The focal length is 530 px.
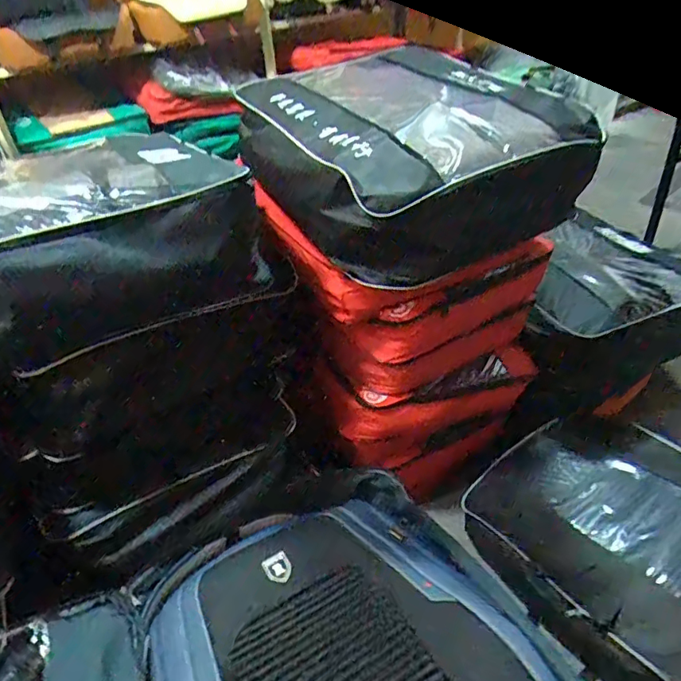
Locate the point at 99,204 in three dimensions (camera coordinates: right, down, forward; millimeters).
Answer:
(-374, -212, 828)

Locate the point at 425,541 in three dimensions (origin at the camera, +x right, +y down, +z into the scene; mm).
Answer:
(149, 353, 938)

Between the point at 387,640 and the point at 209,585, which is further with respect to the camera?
the point at 209,585

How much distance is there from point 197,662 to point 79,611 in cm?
23.1

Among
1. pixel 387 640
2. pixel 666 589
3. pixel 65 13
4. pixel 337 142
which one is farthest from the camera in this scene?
pixel 65 13

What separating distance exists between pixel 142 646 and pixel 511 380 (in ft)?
3.186

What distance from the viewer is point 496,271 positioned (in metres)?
1.130

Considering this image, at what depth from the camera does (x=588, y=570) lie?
1147 mm

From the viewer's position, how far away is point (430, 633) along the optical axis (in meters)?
0.791

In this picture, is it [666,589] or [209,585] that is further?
[666,589]

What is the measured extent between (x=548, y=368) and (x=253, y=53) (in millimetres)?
1998

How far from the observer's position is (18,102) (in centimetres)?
218.0

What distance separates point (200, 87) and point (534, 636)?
7.742 feet

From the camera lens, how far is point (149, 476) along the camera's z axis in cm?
108.9

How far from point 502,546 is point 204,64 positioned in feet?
7.178

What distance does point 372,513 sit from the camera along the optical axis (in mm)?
1003

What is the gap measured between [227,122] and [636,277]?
66.47 inches

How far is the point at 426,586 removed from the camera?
2.797ft

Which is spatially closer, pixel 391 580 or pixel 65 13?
pixel 391 580

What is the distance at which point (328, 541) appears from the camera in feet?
3.080

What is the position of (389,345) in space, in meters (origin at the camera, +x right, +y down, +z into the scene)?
(0.103, 0.011, 1.121)

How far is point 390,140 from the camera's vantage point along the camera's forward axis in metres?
0.967

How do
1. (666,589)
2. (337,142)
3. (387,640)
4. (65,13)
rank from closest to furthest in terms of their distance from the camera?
(387,640) < (337,142) < (666,589) < (65,13)
